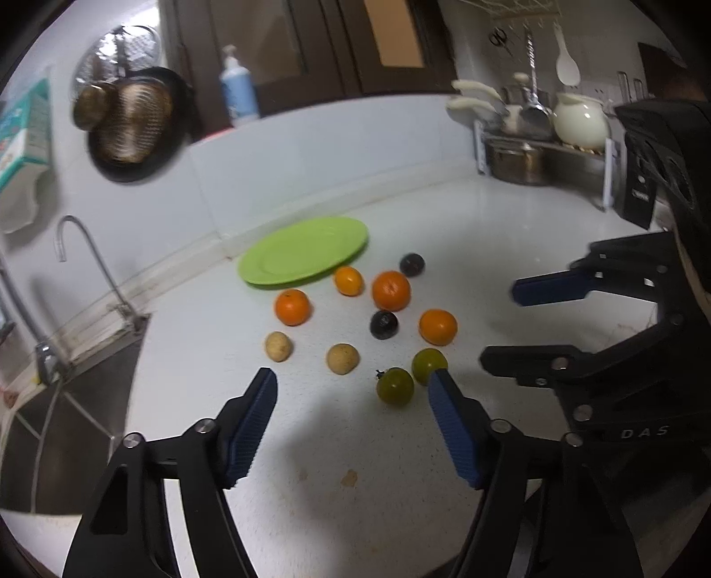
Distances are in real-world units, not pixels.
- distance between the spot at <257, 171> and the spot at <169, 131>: 19.5 cm
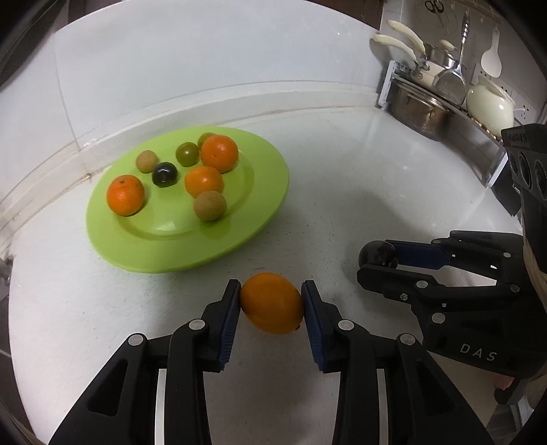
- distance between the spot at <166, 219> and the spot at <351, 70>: 51.3 cm
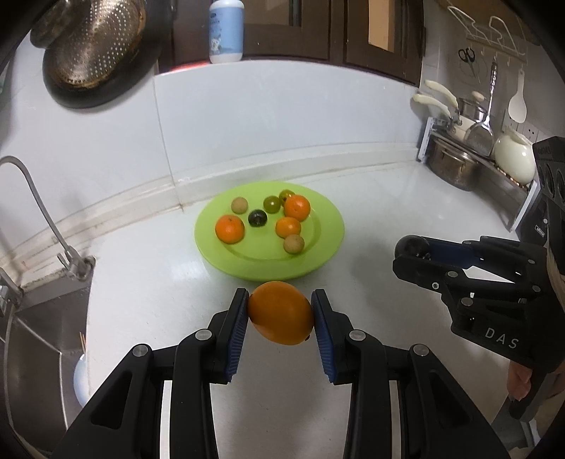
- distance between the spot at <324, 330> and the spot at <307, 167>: 40.7 cm
